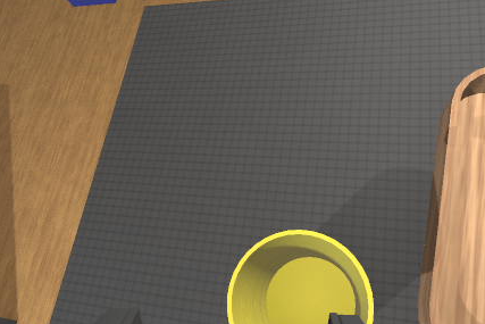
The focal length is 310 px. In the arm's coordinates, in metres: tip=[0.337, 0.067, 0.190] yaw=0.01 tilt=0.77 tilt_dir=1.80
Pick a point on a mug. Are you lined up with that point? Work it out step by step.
Mug: at (293, 306)
Going straight down, the gripper lands at: (301, 308)
Error right in the image ≈ -0.007 m
Error up in the image ≈ 0.001 m
Image right, in the arm's axes = (cos(yaw), sin(yaw)) = (cos(0.01), sin(0.01)) = (1.000, 0.010)
Image up, in the arm's axes = (-sin(yaw), cos(yaw)) = (-0.010, 1.000)
Move = error right × image right + error up × image up = -0.007 × (1.000, 0.010) + 0.001 × (-0.010, 1.000) = (-0.007, 0.001) m
New position = tip + move = (0.337, 0.067) + (-0.007, 0.001) = (0.330, 0.068) m
Length of the move = √((-0.007)² + 0.001²) = 0.007 m
Lined up (within 0.02 m)? 0.007 < 0.02, so yes
